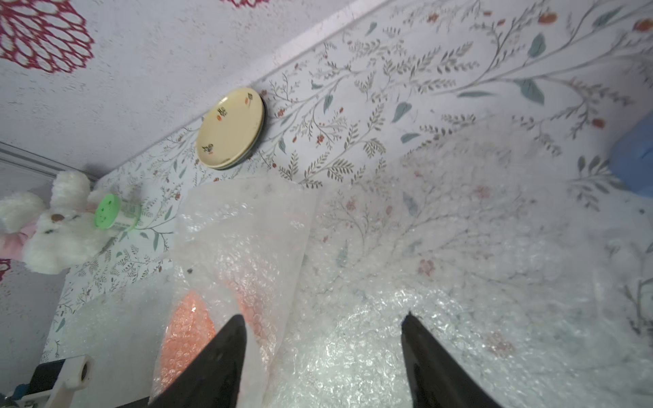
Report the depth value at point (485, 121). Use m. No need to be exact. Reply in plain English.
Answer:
Measured from the camera, point (485, 121) is 0.25 m away.
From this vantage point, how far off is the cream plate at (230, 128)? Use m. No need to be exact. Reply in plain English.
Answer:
The camera is separated from the cream plate at (230, 128) by 0.43 m.
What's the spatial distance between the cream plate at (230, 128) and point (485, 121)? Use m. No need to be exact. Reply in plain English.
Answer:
Straight-line distance, the cream plate at (230, 128) to point (485, 121): 0.40 m.
